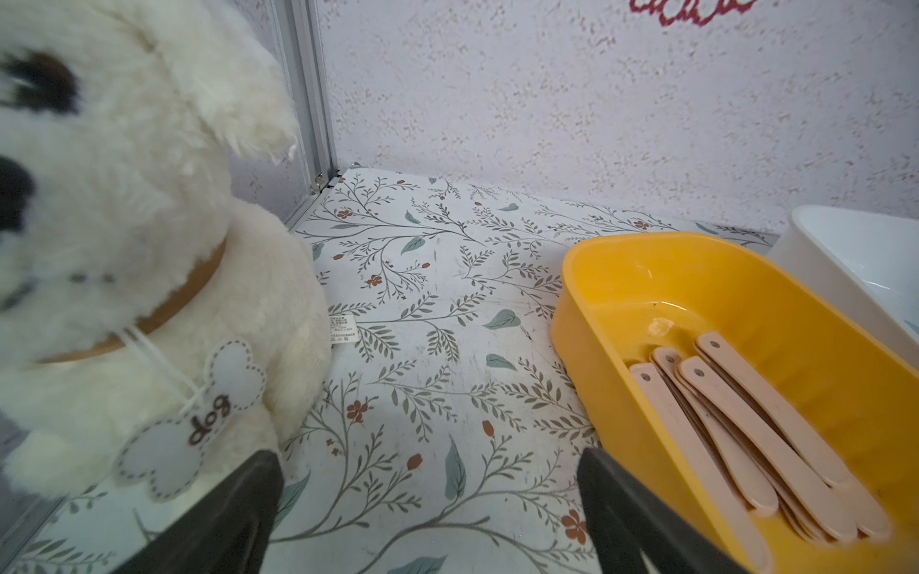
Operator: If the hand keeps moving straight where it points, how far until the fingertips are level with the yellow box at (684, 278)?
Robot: ~6.9 in
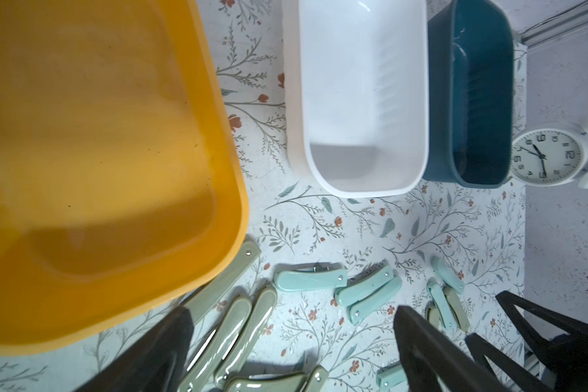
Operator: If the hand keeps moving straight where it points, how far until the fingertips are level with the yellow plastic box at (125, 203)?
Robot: ~3.8 in
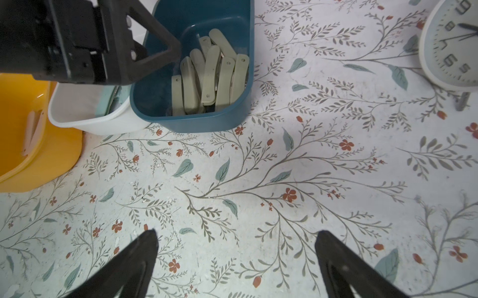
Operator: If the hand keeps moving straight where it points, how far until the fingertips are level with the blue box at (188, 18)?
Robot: ~12.7 in
